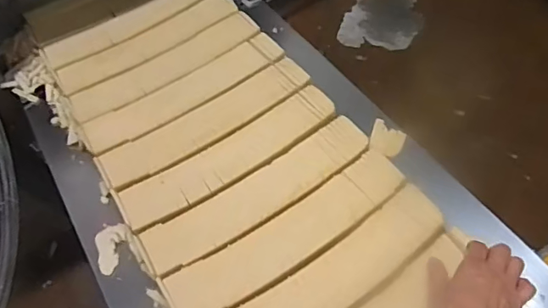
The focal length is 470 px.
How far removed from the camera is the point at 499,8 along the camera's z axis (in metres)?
2.49

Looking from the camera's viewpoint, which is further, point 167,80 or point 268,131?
point 167,80

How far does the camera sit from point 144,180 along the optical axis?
0.74 metres

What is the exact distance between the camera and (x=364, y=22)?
7.507ft

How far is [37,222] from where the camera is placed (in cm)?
162.5

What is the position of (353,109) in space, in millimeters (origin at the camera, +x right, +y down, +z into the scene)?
(140, -79, 829)

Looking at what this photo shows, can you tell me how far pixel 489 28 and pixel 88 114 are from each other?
2.22 metres

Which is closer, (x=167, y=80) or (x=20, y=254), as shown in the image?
(x=167, y=80)

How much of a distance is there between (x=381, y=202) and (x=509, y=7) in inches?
89.28

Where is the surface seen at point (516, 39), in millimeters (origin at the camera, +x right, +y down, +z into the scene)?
(1226, -579, 2374)

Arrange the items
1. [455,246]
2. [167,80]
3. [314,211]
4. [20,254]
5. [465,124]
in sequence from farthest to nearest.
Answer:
[465,124] → [20,254] → [167,80] → [314,211] → [455,246]

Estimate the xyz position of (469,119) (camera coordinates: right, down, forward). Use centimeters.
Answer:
(86.9, -15.4, 208.0)

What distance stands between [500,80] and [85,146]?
198.9 centimetres

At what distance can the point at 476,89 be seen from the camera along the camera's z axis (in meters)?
2.19

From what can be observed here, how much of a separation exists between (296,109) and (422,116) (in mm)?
1424

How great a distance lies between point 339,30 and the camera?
7.327 ft

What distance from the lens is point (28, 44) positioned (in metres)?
0.99

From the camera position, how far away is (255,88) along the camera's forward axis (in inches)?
32.42

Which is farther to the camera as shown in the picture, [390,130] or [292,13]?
[292,13]

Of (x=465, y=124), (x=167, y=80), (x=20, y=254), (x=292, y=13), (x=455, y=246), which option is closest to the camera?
(x=455, y=246)

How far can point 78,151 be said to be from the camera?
0.86 m

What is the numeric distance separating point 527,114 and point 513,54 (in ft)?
1.32

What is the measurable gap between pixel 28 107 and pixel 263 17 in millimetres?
509
